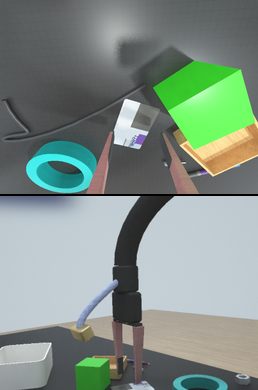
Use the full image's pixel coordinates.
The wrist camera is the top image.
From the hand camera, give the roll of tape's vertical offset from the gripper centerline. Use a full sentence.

Looking through the wrist camera, the vertical separation between the gripper's forward line and the roll of tape is 117 mm down.

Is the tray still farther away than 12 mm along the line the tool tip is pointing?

Yes

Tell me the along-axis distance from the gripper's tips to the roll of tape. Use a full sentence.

For the fingertips to be even with the roll of tape, the arm must advance 10 mm.

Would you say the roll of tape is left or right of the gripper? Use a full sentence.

In this image, the roll of tape sits on the gripper's left.

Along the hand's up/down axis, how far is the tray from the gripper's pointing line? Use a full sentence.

In gripper coordinates, the vertical delta from the gripper's pointing axis to the tray is 54 mm down.

